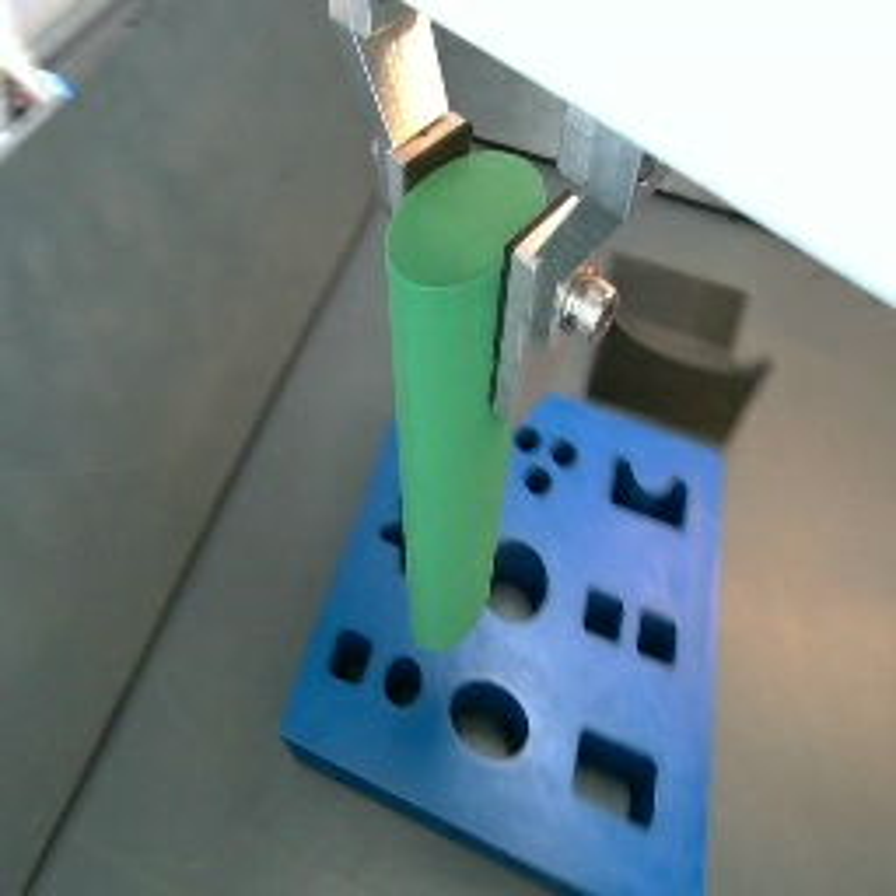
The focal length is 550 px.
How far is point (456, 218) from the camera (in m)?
0.13
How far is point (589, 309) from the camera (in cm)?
11.2
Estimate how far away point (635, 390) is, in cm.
44.4
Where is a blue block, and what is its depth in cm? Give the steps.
Pixel: (586, 715)
Edge pixels: (313, 635), (711, 653)
Size in the image = √((711 − 313)² + (653 − 635)²) = 398 px
Physical size ≈ 23.5 cm
Distance from the camera = focal length × physical size / size in the image = 550 × 23.5 / 398 = 32.5 cm
